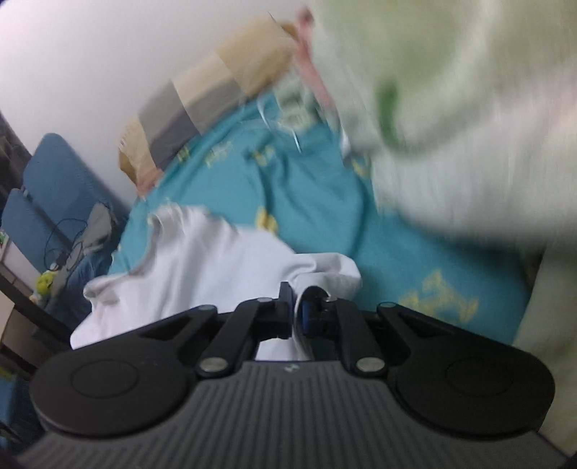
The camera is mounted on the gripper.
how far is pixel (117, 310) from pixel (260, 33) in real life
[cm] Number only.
87.0
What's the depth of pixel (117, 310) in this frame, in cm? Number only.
32.8
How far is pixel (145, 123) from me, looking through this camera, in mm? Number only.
759
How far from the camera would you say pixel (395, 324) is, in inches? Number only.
3.0
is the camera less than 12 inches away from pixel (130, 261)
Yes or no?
No.
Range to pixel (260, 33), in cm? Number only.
72.0
